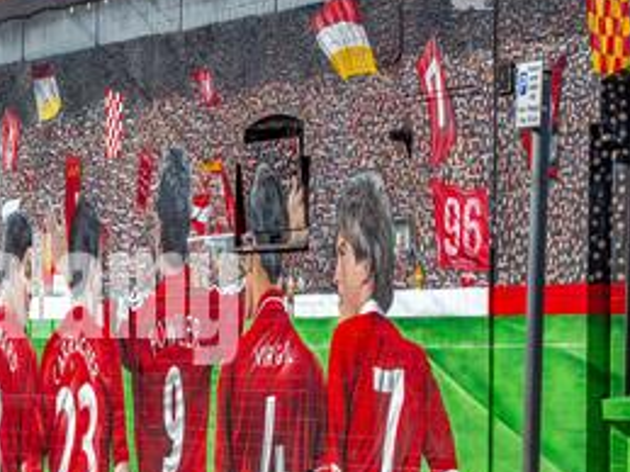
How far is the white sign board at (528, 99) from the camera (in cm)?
1251.6
